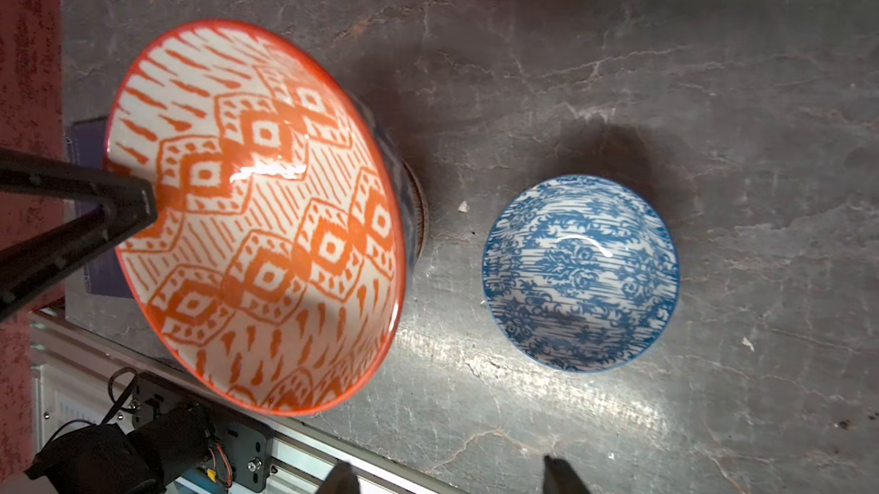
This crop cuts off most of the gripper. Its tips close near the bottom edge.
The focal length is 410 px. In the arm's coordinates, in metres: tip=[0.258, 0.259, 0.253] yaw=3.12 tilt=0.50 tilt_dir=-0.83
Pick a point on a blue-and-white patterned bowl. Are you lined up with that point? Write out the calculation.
Blue-and-white patterned bowl: at (580, 270)
Where the gripper would land: (554, 291)
Offset right in the picture: about 0.018 m
Offset up in the picture: about 0.015 m
Picture right, in the arm's axes = (cos(yaw), sin(yaw)) = (cos(3.12), sin(3.12)) = (-1.000, 0.022)
Picture up, in the arm's axes = (-sin(yaw), cos(yaw)) = (-0.022, -1.000)
Move = offset right * picture right + offset up * picture up = 0.018 * (-1.000, 0.022) + 0.015 * (-0.022, -1.000) = (-0.018, -0.015) m
New position = tip + move = (0.258, 0.259) + (-0.018, -0.015) = (0.240, 0.244) m
Distance to move = sqrt((-0.018)^2 + (-0.015)^2) = 0.023 m
Lined up (within 0.02 m)? 0.023 >= 0.02, so no
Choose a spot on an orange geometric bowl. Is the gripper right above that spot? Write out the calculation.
Orange geometric bowl: at (266, 268)
Where the gripper would land: (554, 291)
Offset right in the picture: about -0.105 m
Offset up in the picture: about 0.034 m
Picture right, in the arm's axes = (cos(yaw), sin(yaw)) = (cos(3.12), sin(3.12)) = (-1.000, 0.022)
Picture up, in the arm's axes = (-sin(yaw), cos(yaw)) = (-0.022, -1.000)
Move = offset right * picture right + offset up * picture up = -0.105 * (-1.000, 0.022) + 0.034 * (-0.022, -1.000) = (0.104, -0.036) m
New position = tip + move = (0.258, 0.259) + (0.104, -0.036) = (0.362, 0.223) m
Distance to move = sqrt(0.104^2 + (-0.036)^2) = 0.110 m
Lined up (within 0.02 m)? 0.110 >= 0.02, so no
